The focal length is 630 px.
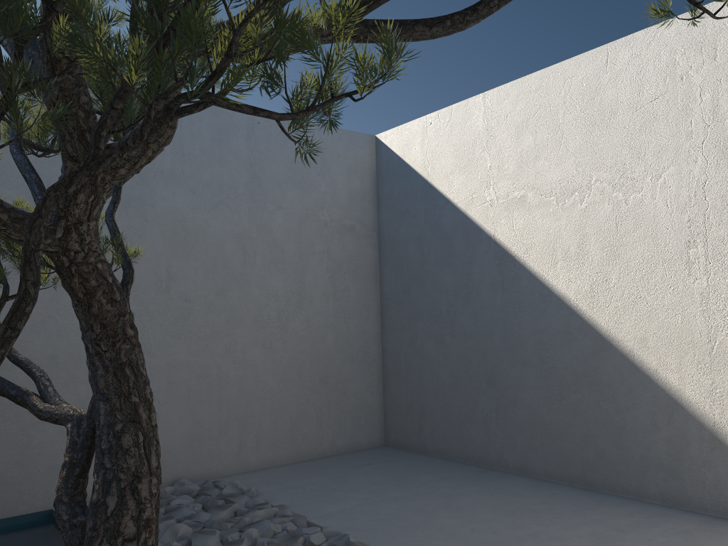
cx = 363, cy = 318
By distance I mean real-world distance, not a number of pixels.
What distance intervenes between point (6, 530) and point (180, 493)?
994 mm

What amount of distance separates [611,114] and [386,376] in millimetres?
2780

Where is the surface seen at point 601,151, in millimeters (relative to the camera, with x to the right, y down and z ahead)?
(1462, -1033, 3877)

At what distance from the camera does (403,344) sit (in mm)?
5352

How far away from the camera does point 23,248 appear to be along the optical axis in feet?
2.44

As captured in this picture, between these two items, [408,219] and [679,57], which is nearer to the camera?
[679,57]

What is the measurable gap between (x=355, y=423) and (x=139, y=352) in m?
4.06

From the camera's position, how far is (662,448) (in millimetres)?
3619

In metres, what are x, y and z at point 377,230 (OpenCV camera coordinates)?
(0.12, -0.78, 5.58)

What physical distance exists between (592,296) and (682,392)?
783mm

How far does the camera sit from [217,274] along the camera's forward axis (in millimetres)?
4631

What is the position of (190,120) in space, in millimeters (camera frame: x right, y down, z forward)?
(-1251, -1426, 4525)

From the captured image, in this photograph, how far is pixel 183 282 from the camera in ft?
14.7

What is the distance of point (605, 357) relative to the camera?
3.88m

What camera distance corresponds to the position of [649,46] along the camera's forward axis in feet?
11.9

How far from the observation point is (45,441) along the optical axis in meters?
3.90

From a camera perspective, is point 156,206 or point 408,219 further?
point 408,219

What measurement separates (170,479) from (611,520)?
2860 millimetres

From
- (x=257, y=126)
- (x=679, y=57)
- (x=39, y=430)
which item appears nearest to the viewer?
(x=679, y=57)

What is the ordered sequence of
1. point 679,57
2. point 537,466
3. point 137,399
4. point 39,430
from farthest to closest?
point 537,466, point 39,430, point 679,57, point 137,399

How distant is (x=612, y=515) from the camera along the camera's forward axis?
11.4 ft

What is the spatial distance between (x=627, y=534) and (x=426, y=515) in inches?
41.5
